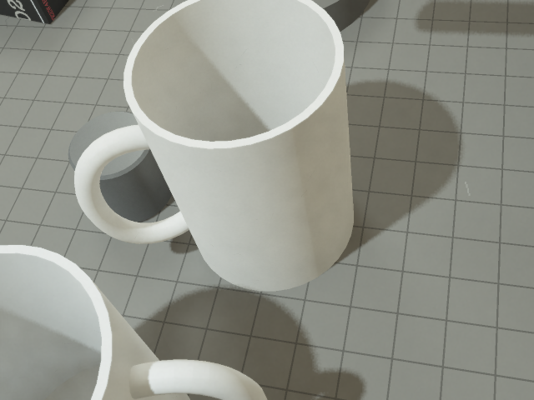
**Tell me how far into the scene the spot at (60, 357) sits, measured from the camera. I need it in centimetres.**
27.6

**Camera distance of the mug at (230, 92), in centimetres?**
30.2

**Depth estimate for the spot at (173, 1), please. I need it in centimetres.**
43.5

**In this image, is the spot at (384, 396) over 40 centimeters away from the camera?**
no

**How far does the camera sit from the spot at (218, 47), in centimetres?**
27.9

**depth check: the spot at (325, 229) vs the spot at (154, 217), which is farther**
spot at (154, 217)

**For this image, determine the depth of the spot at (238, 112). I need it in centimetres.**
31.5

